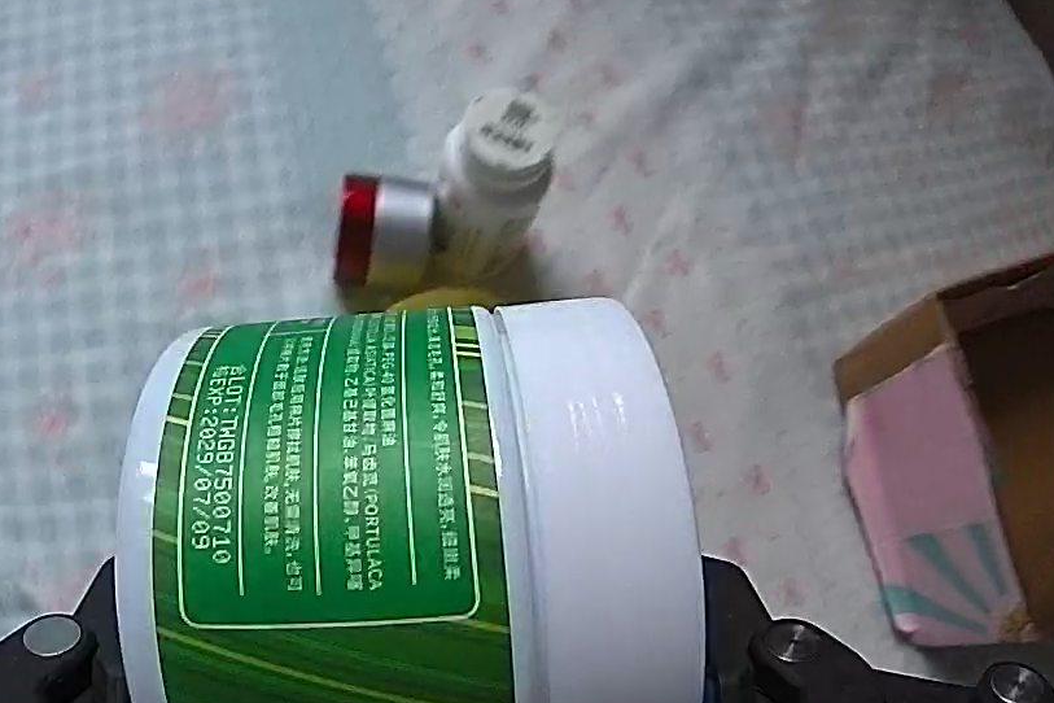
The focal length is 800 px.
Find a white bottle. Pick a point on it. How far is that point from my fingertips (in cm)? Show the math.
Where the fingertips would meet: at (425, 494), depth ≈ 13.1 cm
White bottle: at (494, 154), depth ≈ 31.3 cm
Ahead = object depth - fingertip depth = 31.3 - 13.1 = 18.2 cm
Right of the fingertips ≈ 2.7 cm
Down from the fingertips ≈ -8.7 cm
Distance = √(ahead² + right² + down²) = √(18.2² + 2.7² + (-8.7)²) = 20.4 cm
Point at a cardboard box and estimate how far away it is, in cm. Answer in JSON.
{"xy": [1020, 483], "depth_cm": 37.6}
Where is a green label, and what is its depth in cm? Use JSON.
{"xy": [329, 553], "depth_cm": 7.7}
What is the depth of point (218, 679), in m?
0.07
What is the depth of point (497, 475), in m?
0.08
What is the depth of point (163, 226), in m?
0.39
